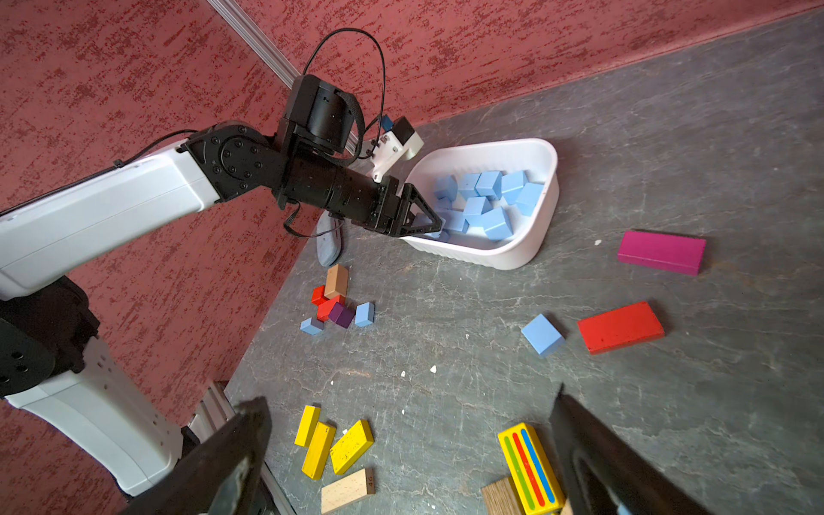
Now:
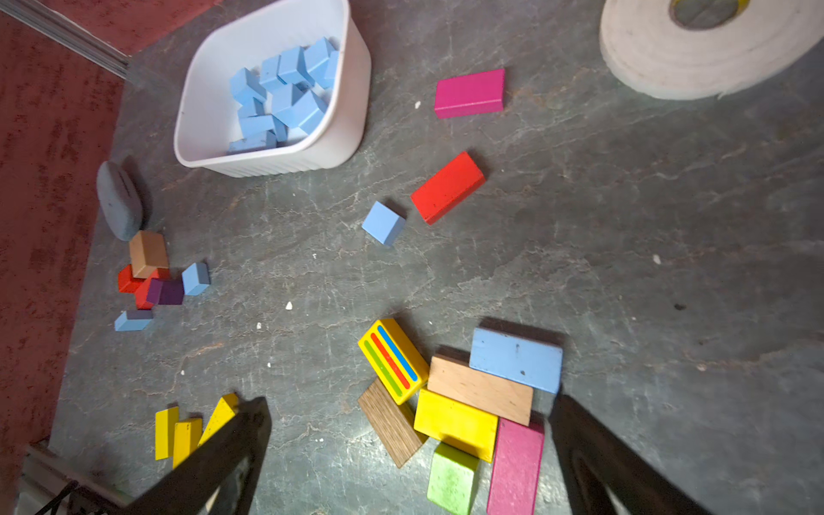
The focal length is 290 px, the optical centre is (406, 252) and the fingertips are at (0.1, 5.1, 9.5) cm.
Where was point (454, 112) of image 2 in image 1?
[639, 262]
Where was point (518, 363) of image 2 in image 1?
out of view
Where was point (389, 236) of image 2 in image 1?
[546, 349]
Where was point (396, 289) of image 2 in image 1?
[541, 400]
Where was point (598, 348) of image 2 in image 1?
out of view
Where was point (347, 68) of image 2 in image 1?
[544, 204]
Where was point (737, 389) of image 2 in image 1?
out of view
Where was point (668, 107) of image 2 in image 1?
out of view
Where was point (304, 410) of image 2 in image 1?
[424, 469]
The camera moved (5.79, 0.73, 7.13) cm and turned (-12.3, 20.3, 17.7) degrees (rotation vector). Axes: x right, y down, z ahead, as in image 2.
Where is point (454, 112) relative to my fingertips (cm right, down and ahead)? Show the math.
In image 1: (639, 262)
Lens distortion: small, but non-square pixels can throw off triangulation
Estimated depth ≈ 26.5 cm
Right of the camera ≈ 4.4 cm
Down from the camera ≈ -11.9 cm
Offset = (right, down, depth) − fingertips = (4.4, -11.9, 26.5) − (0.1, 5.1, 9.5) = (4.3, -17.0, 17.0) cm
Between the fingers? no
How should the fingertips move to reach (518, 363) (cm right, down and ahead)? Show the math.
In image 1: out of view, so can't triangulate
Estimated depth ≈ 20.3 cm
Right of the camera ≈ 7.8 cm
Down from the camera ≈ 7.3 cm
Offset = (right, down, depth) − fingertips = (7.8, 7.3, 20.3) − (0.1, 5.1, 9.5) = (7.7, 2.2, 10.8) cm
Between the fingers? no
